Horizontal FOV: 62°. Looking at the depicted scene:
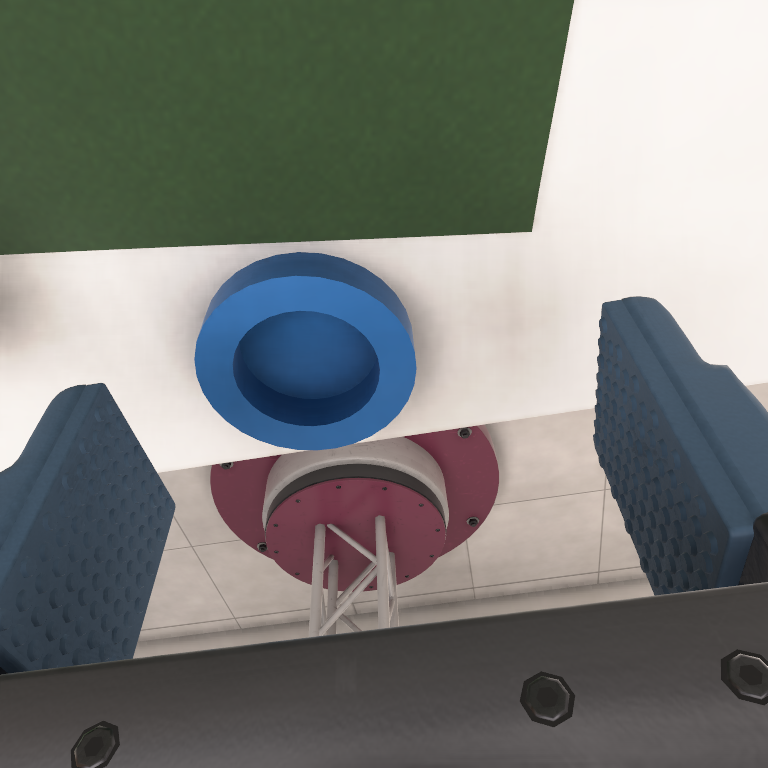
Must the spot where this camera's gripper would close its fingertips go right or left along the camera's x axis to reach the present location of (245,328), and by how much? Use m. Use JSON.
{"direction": "left", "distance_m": 0.028}

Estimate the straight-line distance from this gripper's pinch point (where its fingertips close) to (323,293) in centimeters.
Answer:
3.0

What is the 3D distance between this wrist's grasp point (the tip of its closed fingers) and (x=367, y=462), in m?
0.96

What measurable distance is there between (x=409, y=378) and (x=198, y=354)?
0.05 m

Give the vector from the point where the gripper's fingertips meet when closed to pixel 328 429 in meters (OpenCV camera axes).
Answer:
(-0.010, 0.006, 0.037)

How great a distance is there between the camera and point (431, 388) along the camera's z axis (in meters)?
0.17

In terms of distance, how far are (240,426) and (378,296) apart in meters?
0.05

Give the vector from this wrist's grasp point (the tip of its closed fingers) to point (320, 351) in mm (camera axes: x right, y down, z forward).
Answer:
(-12, -15, 35)

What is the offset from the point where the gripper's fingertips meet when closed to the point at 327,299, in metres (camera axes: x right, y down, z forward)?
(-0.008, -0.025, 0.012)

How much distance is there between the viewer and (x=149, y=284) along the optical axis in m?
0.15

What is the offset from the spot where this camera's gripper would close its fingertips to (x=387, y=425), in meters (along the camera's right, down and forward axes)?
(0.005, 0.006, 0.052)

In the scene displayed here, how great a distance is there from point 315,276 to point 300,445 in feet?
0.17

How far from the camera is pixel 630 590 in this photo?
59.98 inches

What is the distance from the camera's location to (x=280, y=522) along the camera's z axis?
3.652ft

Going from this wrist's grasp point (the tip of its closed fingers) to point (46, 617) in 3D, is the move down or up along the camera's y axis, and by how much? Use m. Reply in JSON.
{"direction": "down", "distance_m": 0.029}

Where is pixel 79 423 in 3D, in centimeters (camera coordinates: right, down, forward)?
(-5.4, 0.7, 11.4)

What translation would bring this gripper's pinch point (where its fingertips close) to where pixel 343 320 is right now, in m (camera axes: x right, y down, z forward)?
(-0.006, -0.022, 0.029)

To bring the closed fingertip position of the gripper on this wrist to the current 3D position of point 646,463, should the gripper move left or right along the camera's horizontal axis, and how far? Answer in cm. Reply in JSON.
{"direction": "right", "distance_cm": 4.6}

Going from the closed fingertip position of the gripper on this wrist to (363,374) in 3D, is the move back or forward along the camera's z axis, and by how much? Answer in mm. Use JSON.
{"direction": "forward", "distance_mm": 40}

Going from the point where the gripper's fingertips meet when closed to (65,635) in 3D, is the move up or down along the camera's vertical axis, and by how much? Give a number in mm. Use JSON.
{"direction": "down", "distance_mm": 33}
